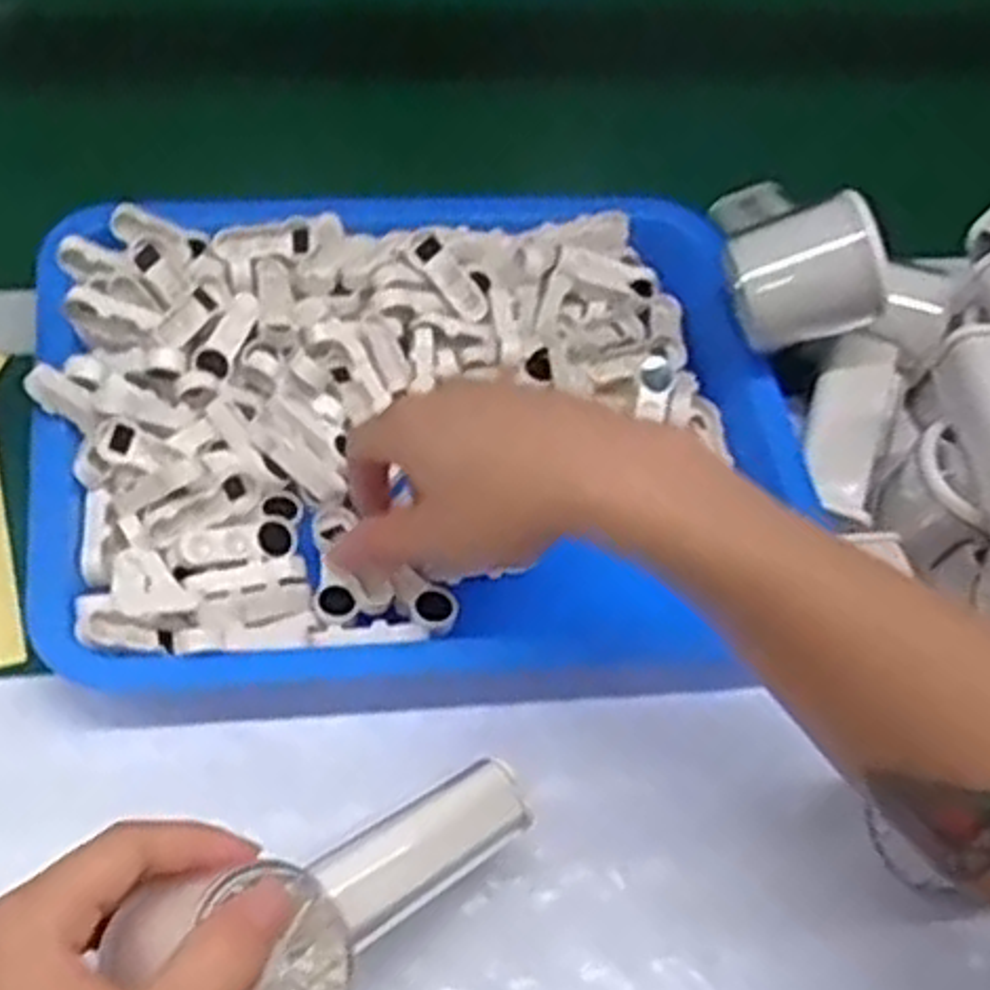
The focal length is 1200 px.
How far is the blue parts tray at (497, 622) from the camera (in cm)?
53.5
